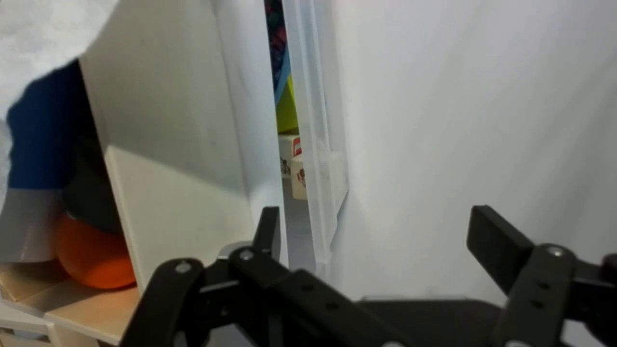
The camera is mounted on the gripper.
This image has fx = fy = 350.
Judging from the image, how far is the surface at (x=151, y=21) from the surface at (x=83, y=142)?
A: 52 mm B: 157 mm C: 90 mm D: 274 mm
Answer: A
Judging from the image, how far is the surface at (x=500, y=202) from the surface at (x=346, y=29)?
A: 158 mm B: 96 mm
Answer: A
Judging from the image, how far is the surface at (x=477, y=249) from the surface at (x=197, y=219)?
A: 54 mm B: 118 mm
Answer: B
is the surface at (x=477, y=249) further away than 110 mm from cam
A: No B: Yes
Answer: B
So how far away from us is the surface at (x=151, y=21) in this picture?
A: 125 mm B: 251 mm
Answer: A
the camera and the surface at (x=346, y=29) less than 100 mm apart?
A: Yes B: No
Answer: B
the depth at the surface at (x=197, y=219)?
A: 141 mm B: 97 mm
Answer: A
